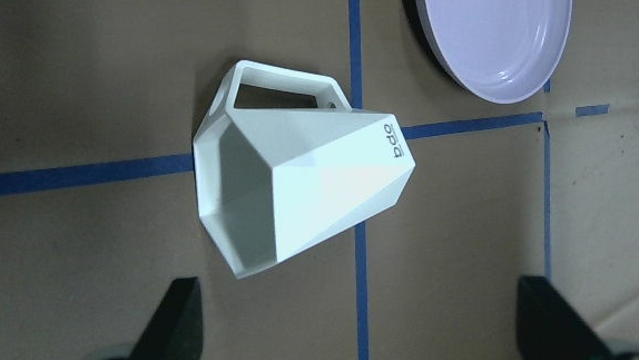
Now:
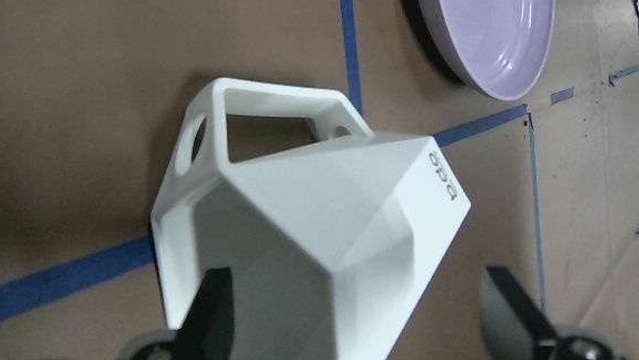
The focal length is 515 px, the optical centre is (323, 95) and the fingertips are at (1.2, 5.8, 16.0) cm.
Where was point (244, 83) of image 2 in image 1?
[260, 65]
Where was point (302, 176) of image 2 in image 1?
[278, 121]
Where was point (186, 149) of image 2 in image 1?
[217, 102]
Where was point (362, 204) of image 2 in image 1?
[311, 141]
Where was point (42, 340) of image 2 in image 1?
[123, 200]
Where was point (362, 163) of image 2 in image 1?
[324, 119]
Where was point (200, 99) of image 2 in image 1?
[230, 73]
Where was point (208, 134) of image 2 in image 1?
[227, 92]
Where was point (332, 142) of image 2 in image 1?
[317, 109]
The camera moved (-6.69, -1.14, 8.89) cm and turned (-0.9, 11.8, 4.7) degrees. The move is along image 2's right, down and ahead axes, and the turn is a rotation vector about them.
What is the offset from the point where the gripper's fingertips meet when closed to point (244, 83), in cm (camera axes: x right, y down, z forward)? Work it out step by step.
In image 1: (260, 65)
Lens distortion: small
With the camera's turn undone = (260, 65) rotated by (0.9, -11.8, -4.7) degrees = (145, 65)
Disparity in x = 145 − 244 = -99 px
Pixels from centre = 145 − 323 = -178 px
Depth = (focal length × move right − pixels from centre × move ahead) ÷ disparity = (515 × (-6.69) − (-178) × 8.89) ÷ (-99) = (-3445.35 − (-1582.42)) ÷ (-99) = -1862.93 ÷ (-99) = 18.8 cm
Right of the camera = (x − centre x) × depth ÷ focal length = (244 − 323) × 18.8 ÷ 515 = -2.9 cm
Down from the camera = (y − centre y) × depth ÷ focal length = (83 − 95) × 18.8 ÷ 515 = -0.4 cm
From the fingertips = (right, down, depth) − fingertips = (-2.9, -0.4, 18.8) − (1.2, 5.8, 16.0) = (-4.1, -6.2, 2.8) cm
Would closing now pinch that exact spot? no
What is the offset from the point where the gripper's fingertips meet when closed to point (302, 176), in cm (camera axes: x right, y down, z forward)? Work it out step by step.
In image 1: (278, 121)
Lens distortion: small
With the camera's turn undone = (278, 121) rotated by (0.9, -11.8, -4.7) degrees = (170, 122)
Disparity in x = 170 − 302 = -132 px
Pixels from centre = 170 − 323 = -153 px
Depth = (focal length × move right − pixels from centre × move ahead) ÷ disparity = (515 × (-6.69) − (-153) × 8.89) ÷ (-132) = (-3445.35 − (-1360.17)) ÷ (-132) = -2085.18 ÷ (-132) = 15.8 cm
Right of the camera = (x − centre x) × depth ÷ focal length = (302 − 323) × 15.8 ÷ 515 = -0.6 cm
Down from the camera = (y − centre y) × depth ÷ focal length = (176 − 95) × 15.8 ÷ 515 = 2.5 cm
From the fingertips = (right, down, depth) − fingertips = (-0.6, 2.5, 15.8) − (1.2, 5.8, 16.0) = (-1.8, -3.3, -0.2) cm
Would closing now pinch that exact spot? no
